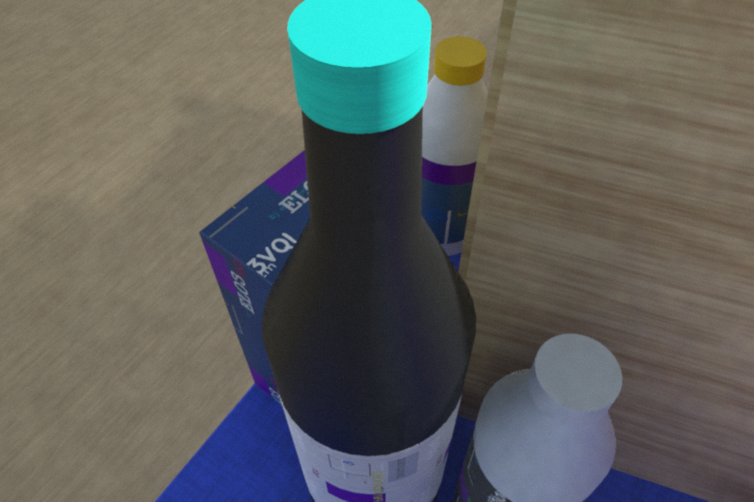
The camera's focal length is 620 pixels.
Seen from the camera, the spot at pixel (631, 278) lies at a depth of 24.1 cm.
The bottle located at (545, 427) appears at a camera distance of 22.8 cm.
Looking through the camera, the spot at pixel (439, 58) is about 35.6 cm away.
A straight line from the spot at pixel (352, 476) to the bottle located at (545, 427) would be 7.8 cm long.
The estimated distance from the spot at pixel (439, 58) to the spot at pixel (500, 107) is 16.8 cm.
The spot at pixel (739, 132) sits 17.9 cm from the camera.
Of the spot at pixel (352, 476) and the spot at pixel (367, 271), nearest the camera position is the spot at pixel (367, 271).
Of the two, the spot at pixel (240, 290) and the spot at pixel (500, 107), the farther is the spot at pixel (240, 290).
